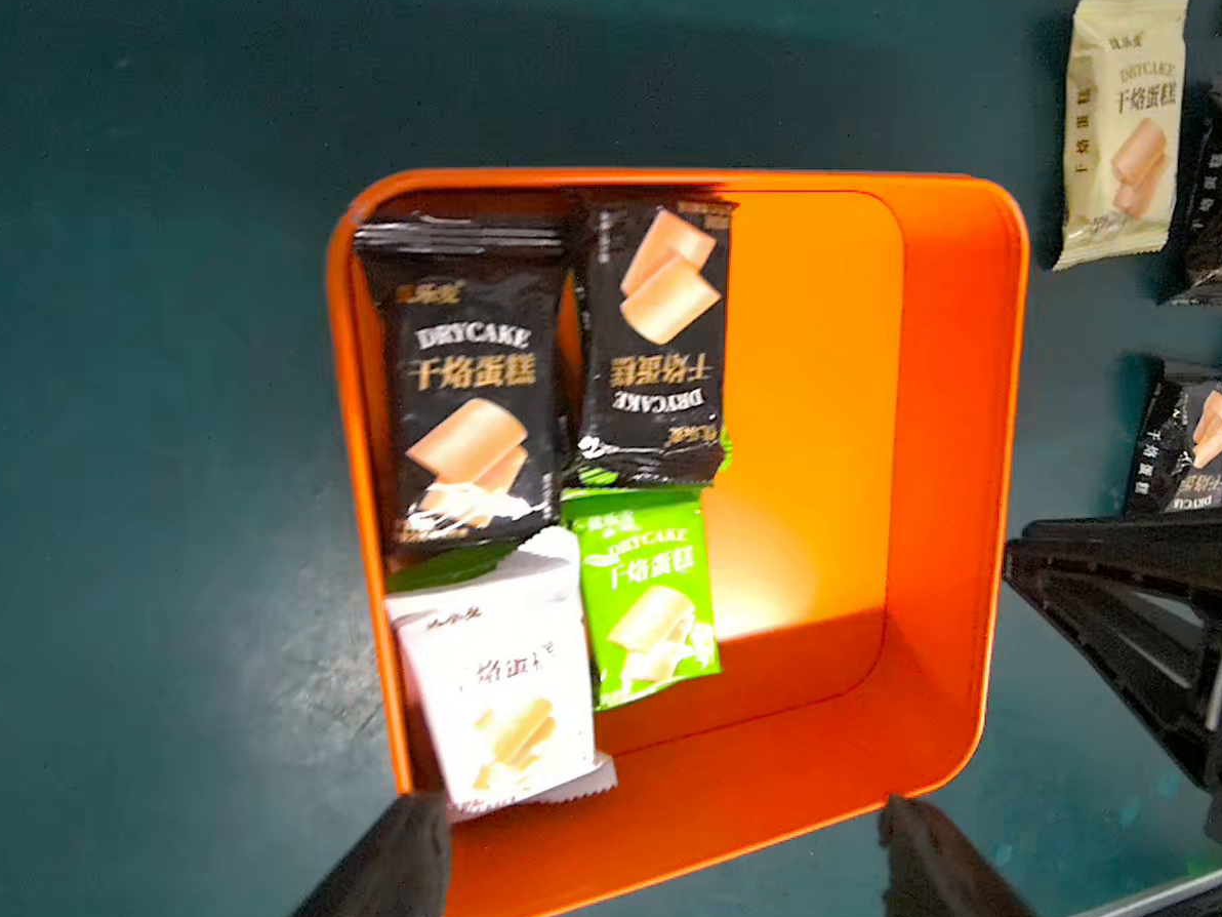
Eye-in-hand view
### Using the black packet at (x=466, y=280) as the anchor, say whether the pale yellow packet at (x=1130, y=53) is right or left of it in the image.
Right

### which way does the storage box at (x=856, y=499) need to move to get to the pale yellow packet at (x=1130, y=53)? left or right?
Right

### Is the storage box at (x=856, y=499) closer to the camera than the black packet at (x=466, y=280)? Answer closer if so, farther if not.
Farther

### Does the width of the black packet at (x=466, y=280) fall short of 0.02 metres?
Nope

